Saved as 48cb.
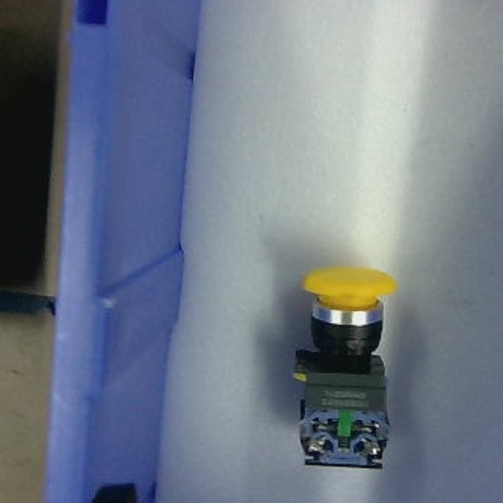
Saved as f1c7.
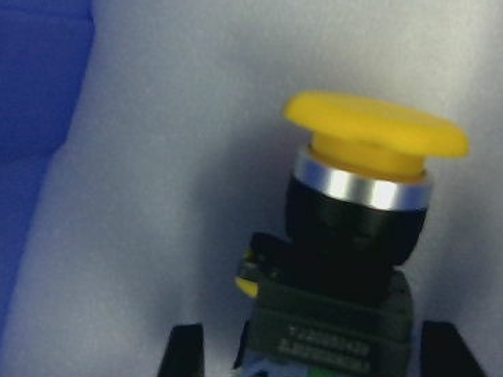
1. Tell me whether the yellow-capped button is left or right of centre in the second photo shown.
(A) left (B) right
B
